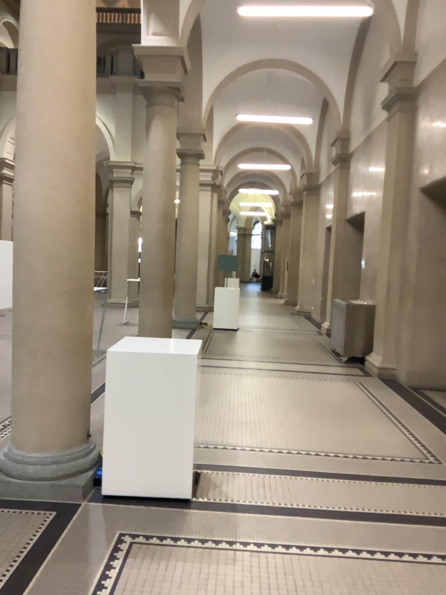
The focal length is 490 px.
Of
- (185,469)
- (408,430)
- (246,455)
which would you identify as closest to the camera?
(185,469)

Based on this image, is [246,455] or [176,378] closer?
[176,378]

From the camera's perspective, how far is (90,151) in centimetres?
338

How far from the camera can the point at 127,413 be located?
3252 mm

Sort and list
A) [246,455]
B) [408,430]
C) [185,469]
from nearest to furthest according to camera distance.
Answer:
[185,469], [246,455], [408,430]

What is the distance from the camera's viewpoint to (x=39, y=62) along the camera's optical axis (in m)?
3.16

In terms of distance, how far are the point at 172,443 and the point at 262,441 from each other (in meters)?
1.39

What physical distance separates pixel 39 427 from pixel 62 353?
1.73 ft

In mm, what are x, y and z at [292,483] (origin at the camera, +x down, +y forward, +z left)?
(1404, 3594, -515)

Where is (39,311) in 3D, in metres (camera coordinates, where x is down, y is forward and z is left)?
(0.14, 3.26, 1.21)

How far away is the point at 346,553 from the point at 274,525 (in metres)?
0.45

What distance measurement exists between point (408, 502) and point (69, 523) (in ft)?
7.29

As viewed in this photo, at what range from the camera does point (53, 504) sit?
3160mm

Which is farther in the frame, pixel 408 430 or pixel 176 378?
pixel 408 430

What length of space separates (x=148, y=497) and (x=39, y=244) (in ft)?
5.95

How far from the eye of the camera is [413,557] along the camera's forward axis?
2762 mm

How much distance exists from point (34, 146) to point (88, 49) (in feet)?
2.44

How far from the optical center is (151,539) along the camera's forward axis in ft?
9.16

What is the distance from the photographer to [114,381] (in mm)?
3262

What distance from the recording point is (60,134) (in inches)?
127

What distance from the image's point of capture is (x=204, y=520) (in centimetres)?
302

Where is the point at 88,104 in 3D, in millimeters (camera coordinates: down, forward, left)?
(-1256, 3322, 902)
